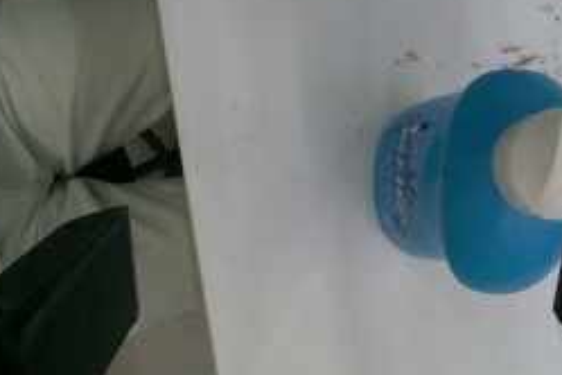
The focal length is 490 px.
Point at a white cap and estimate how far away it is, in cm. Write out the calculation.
Position in the image: (554, 147)
Edges: (552, 109), (552, 217)
Apparent span = 217 - 109 = 108 px
True span ≈ 3.2 cm
Depth = focal length * true span / apparent span = 490 * 3.2 / 108 = 14.5 cm
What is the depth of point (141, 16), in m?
0.454
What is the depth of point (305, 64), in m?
0.328
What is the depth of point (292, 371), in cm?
33.7
